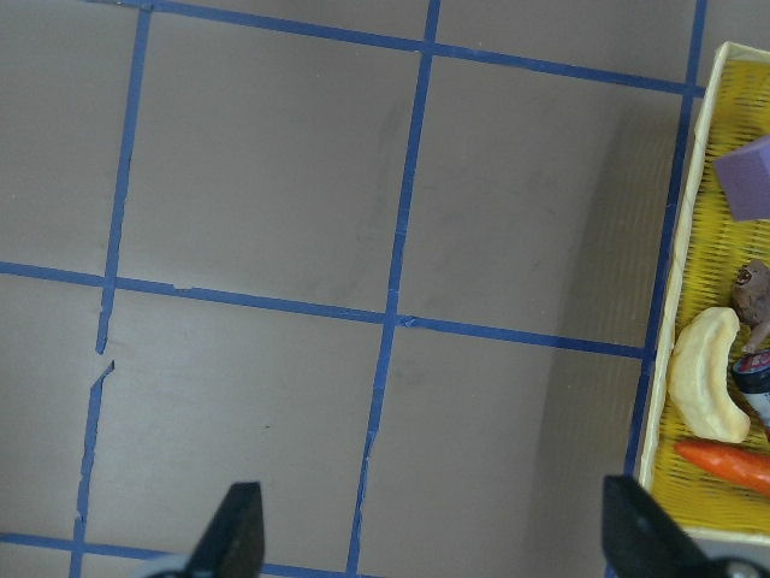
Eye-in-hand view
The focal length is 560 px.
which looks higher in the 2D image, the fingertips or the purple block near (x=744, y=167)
The purple block near (x=744, y=167).
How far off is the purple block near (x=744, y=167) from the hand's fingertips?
431 millimeters.
